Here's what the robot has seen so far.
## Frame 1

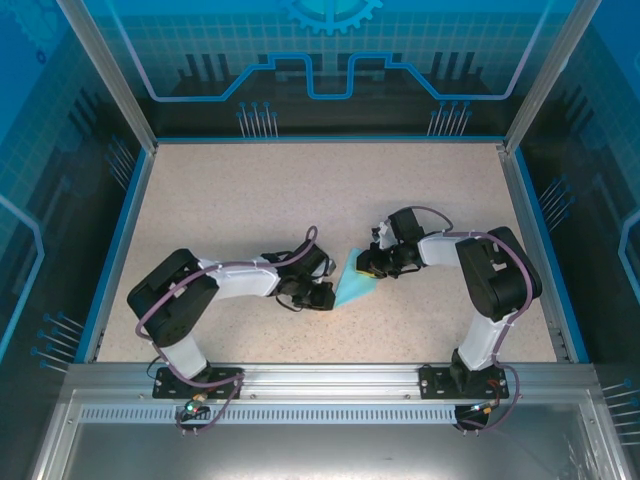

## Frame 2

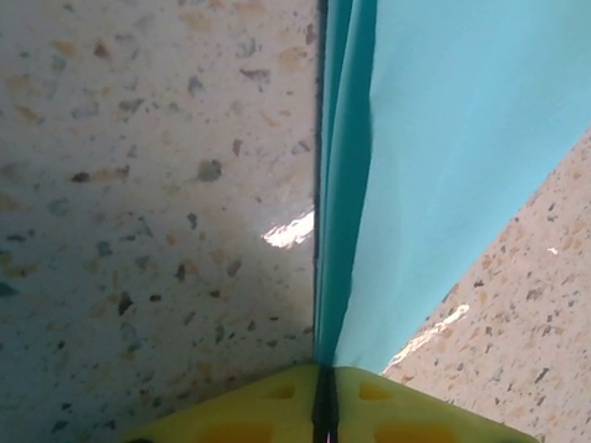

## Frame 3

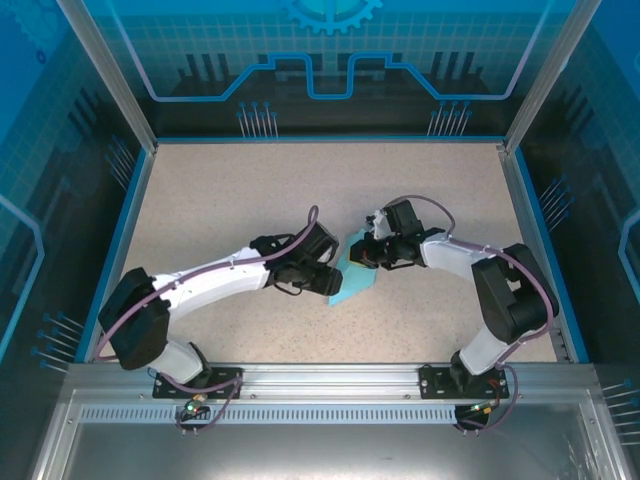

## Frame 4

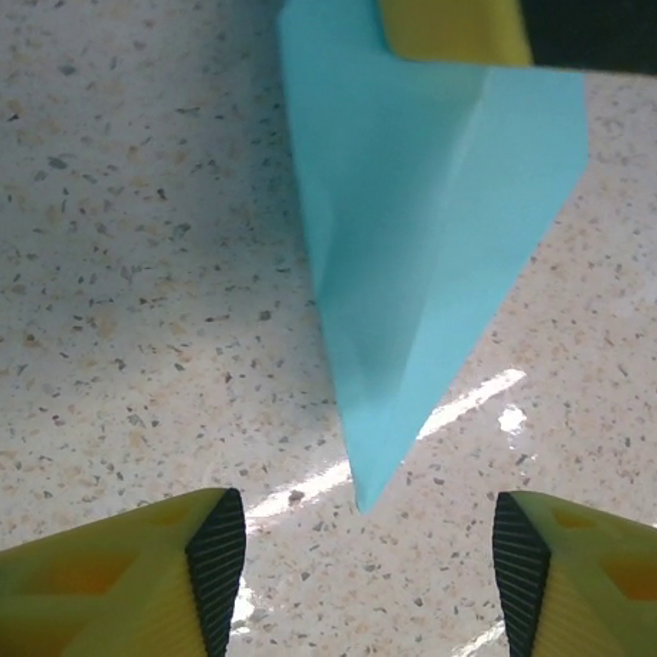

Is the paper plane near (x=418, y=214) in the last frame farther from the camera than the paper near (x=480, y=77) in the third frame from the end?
Yes
